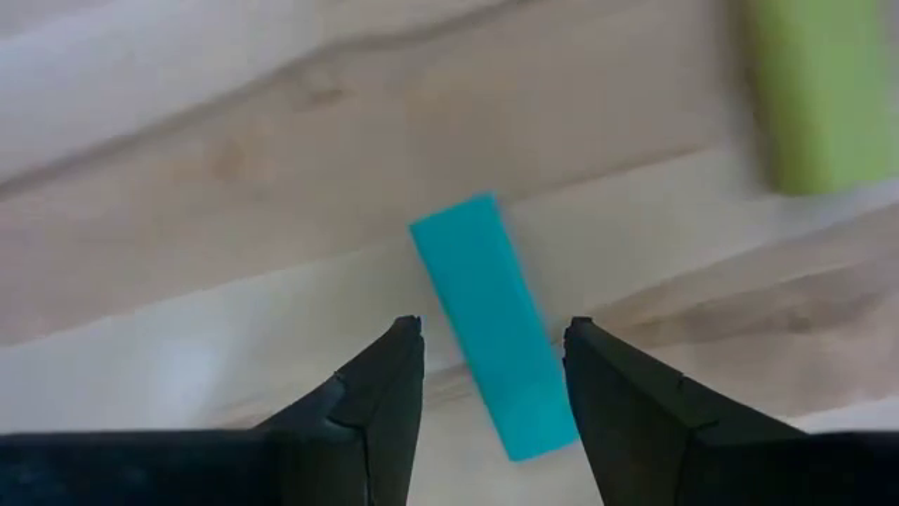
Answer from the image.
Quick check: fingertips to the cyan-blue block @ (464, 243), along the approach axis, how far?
2.3cm.
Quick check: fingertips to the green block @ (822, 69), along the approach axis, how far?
2.7cm.
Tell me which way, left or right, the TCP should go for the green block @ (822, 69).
Right.
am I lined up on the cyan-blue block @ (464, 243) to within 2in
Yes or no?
Yes.
